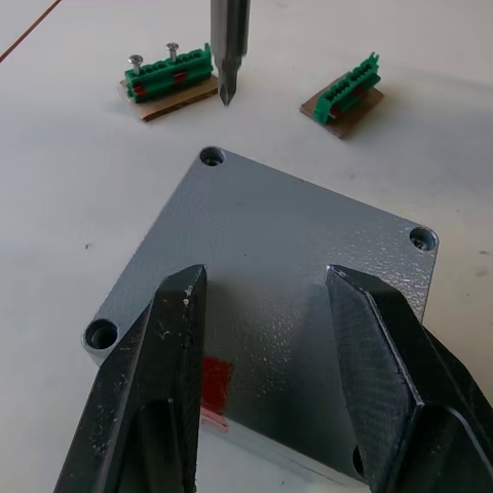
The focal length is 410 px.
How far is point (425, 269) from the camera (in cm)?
10.8
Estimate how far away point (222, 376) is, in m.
0.094
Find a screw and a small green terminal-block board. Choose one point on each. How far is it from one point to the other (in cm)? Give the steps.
Screw: pixel (135, 59), depth ≈ 19.6 cm
Small green terminal-block board: pixel (159, 79), depth ≈ 20.8 cm
Difference across the image ≈ 1.1 cm
Depth difference = 20.8 − 19.6 = 1.2 cm
Straight-line distance = √(difference across the image² + depth difference²) = √(1.1² + 1.2²) = 1.6 cm
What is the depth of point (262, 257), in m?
0.110
